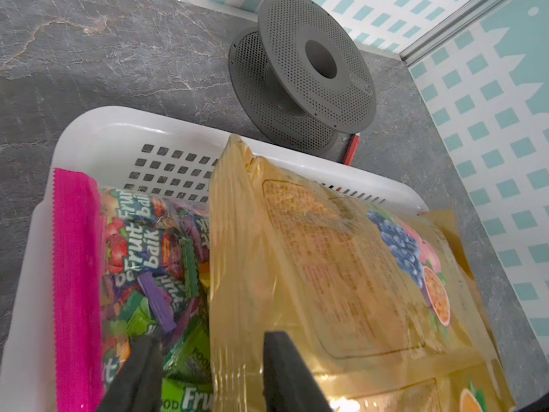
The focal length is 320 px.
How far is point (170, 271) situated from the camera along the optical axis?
0.155 metres

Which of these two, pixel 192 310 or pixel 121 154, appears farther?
pixel 121 154

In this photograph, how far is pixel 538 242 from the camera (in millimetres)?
726

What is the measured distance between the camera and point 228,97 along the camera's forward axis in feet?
1.263

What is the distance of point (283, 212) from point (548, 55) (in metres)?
0.747

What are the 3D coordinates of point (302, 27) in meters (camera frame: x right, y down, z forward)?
(0.034, -0.216, 0.412)

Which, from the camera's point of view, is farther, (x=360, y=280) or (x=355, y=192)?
(x=355, y=192)

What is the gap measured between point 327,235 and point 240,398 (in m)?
0.095

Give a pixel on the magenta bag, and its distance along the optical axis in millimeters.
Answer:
(74,272), 131 millimeters

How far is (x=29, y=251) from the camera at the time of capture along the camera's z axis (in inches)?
5.01

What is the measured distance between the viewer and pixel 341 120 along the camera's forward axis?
15.63 inches

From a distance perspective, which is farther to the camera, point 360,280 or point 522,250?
point 522,250

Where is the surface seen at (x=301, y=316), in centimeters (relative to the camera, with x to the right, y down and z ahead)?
(0.9, 4.1, 14.2)

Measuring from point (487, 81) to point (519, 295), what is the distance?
1.318ft

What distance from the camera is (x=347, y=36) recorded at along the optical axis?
48.0 centimetres

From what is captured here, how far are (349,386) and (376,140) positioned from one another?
474 mm

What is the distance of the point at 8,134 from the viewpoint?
0.705 feet

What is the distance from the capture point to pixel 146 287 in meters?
0.144
